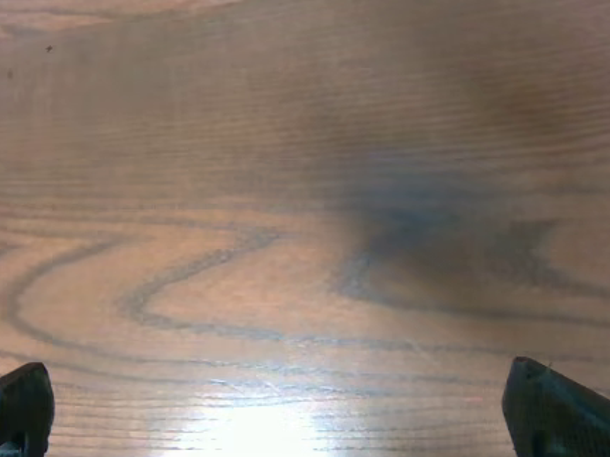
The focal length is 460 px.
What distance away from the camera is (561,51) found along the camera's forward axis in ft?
0.96

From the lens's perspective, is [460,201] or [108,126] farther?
[108,126]

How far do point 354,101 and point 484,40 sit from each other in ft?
0.30

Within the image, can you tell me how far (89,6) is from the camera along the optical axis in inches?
13.96

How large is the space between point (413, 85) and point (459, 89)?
0.03m

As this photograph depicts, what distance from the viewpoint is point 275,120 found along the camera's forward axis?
0.31m

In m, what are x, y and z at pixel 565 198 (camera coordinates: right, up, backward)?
(0.148, 0.017, -0.270)

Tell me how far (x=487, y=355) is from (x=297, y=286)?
111 millimetres

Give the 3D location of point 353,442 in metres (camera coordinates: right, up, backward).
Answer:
(0.026, -0.118, -0.254)

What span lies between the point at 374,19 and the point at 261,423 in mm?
270

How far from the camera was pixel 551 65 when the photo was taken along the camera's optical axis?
0.952 ft

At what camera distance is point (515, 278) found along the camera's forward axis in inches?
10.37

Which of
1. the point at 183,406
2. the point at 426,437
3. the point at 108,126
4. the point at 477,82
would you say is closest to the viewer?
the point at 426,437

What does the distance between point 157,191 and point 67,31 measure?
0.541ft

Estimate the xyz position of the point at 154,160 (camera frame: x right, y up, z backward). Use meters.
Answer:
(-0.105, 0.047, -0.314)

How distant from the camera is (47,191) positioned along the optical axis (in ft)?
1.05

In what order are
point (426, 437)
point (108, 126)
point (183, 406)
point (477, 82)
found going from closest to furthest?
point (426, 437) < point (183, 406) < point (477, 82) < point (108, 126)

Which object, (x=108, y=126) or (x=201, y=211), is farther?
(x=108, y=126)

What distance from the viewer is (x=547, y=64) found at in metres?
0.29

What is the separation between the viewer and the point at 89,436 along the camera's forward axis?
274mm

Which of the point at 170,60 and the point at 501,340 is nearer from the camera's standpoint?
the point at 501,340

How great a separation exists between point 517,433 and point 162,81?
1.026ft

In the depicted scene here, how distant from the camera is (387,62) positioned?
1.005 feet
